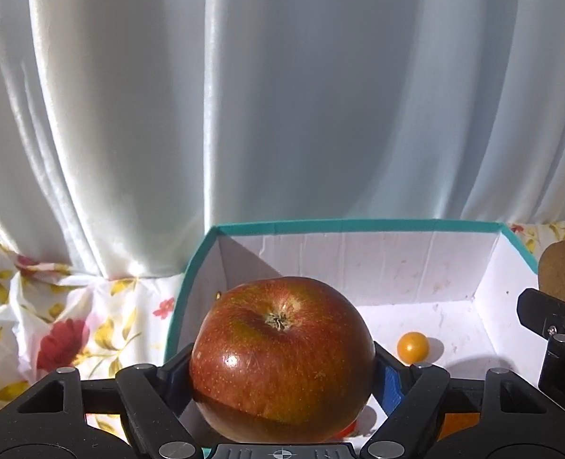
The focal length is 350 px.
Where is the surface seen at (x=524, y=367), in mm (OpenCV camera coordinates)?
(223, 120, 252)

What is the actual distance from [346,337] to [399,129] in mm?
329

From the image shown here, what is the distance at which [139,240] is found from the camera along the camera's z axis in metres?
0.377

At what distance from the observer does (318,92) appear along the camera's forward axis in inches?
12.97

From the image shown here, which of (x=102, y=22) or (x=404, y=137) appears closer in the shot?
(x=102, y=22)

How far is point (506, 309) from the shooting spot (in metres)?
0.295

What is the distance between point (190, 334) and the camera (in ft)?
0.796

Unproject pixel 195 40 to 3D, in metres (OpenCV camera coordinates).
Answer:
(-0.078, -0.174, 0.285)

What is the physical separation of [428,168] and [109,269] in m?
0.410

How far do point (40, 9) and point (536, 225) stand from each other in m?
0.710

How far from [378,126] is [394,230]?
4.96 inches

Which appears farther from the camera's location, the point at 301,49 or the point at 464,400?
the point at 301,49

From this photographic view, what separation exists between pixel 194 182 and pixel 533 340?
1.194 feet

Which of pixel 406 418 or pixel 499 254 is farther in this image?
pixel 499 254

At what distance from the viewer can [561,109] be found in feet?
1.165

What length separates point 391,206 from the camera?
43.5 centimetres

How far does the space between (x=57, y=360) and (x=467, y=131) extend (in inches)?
21.01

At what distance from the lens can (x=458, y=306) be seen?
1.166 ft

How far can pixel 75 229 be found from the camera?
375 millimetres

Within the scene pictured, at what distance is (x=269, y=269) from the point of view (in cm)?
33.8

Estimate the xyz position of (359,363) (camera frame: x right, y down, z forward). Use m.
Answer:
(0.024, 0.040, 0.100)

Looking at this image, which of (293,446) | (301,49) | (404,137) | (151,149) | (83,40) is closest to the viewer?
(293,446)

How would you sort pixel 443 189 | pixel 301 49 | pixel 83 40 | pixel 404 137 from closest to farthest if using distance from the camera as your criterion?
1. pixel 83 40
2. pixel 301 49
3. pixel 404 137
4. pixel 443 189
